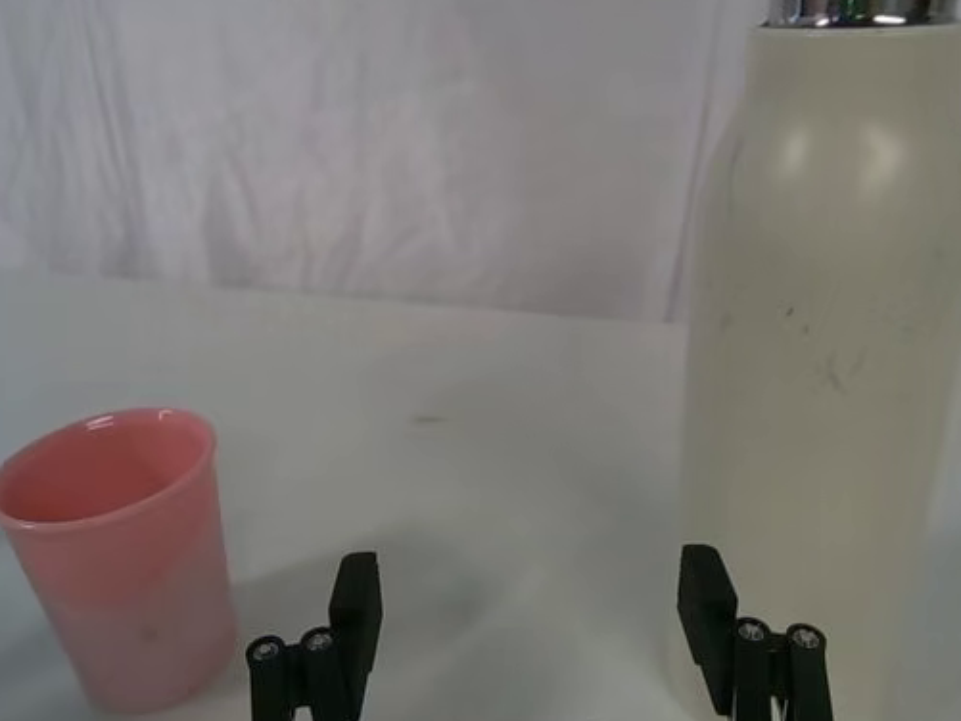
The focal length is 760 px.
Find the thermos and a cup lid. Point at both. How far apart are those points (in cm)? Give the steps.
Thermos: pixel (837, 334), depth ≈ 16.8 cm
Cup lid: pixel (119, 551), depth ≈ 22.0 cm
Difference across the image ≈ 19.7 cm
Depth difference = 22.0 - 16.8 = 5.2 cm
Straight-line distance = sqrt(difference across the image^2 + depth difference^2) = sqrt(19.7^2 + 5.2^2) = 20.4 cm
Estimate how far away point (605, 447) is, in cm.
38.6
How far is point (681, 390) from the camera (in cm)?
43.8
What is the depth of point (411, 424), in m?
0.416
